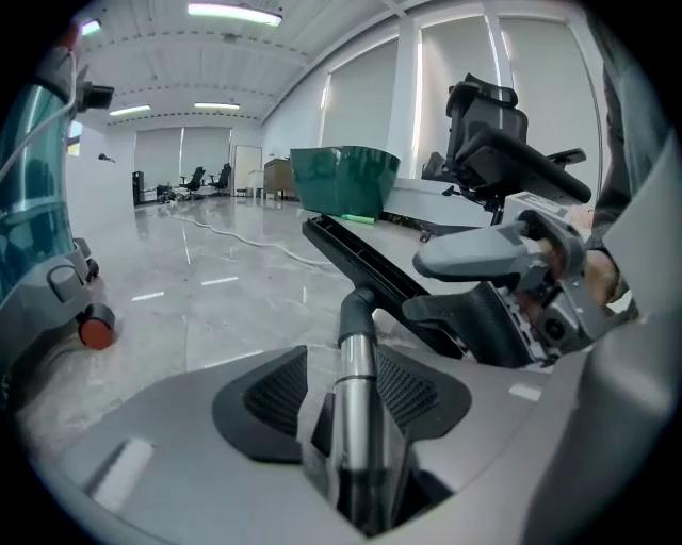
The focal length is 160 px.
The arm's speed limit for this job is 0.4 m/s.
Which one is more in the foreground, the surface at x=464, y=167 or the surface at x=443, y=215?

the surface at x=464, y=167

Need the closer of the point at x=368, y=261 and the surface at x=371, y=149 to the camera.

the point at x=368, y=261

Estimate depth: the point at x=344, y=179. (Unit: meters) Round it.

1.10 m

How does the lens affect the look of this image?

The lens gives a strong fisheye distortion, with curved lines and dark corners.

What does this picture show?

It shows a wide fisheye view of a bright indoor room with a shiny floor, office chairs, a large green piece of furniture and grey equipment close to the camera.

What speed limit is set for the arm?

The arm's speed limit is 0.4 m/s.

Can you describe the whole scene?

A grey device with a metal tube and black parts fills the foreground, with a gripper-like mechanism and part of a person's hand on the right. Behind it, a glossy pale floor with a long white cable or hose stretches towards office chairs at the far end. A large dark green piece of furniture and a black office chair stand near tall covered windows on the right, and a teal machine with wheels is on the left.

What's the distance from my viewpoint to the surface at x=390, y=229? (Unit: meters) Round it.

1.02 m

